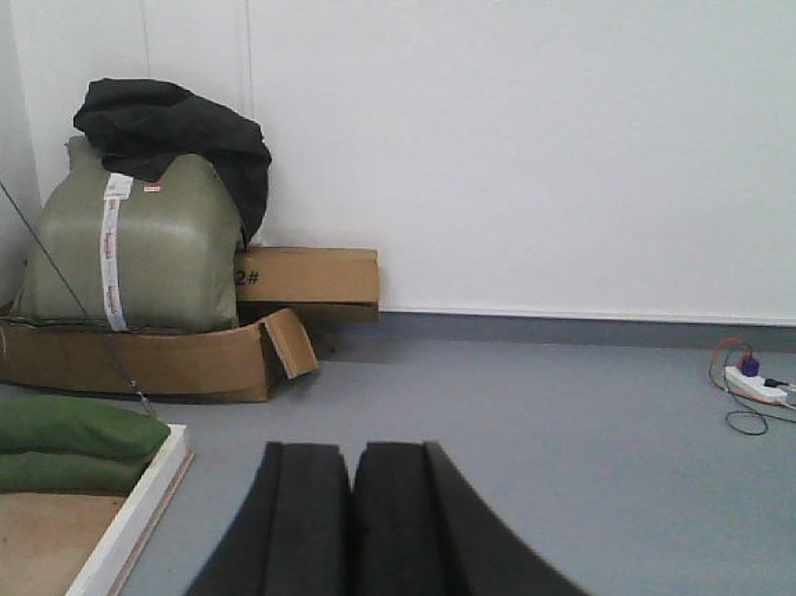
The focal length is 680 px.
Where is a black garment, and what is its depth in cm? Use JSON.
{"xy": [144, 121], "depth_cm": 203.0}
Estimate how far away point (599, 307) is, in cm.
242.1
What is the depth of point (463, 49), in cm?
217.5
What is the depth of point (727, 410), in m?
2.025
